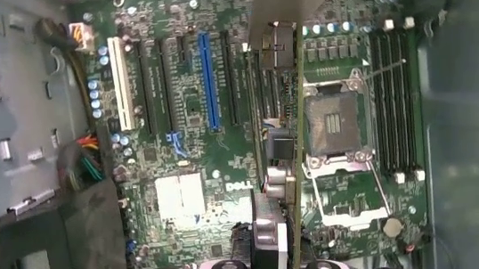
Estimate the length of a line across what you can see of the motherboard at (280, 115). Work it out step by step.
Actual size ~ 30.4 cm
Edge pixels: (111, 146), (419, 90)
Size in pixels = sqrt((419 - 111)**2 + (146 - 90)**2) = 313 px
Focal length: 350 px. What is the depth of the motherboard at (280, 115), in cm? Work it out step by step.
Distance from the camera = focal length * actual size / size in pixels = 350 * 30.4 / 313 = 34.0 cm
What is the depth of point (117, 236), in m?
0.314
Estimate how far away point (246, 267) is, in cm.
11.0
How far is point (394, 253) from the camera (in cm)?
37.3
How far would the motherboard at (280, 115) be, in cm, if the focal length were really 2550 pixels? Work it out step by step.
Distance from the camera = focal length * actual size / size in pixels = 2550 * 30.4 / 313 = 247.7 cm
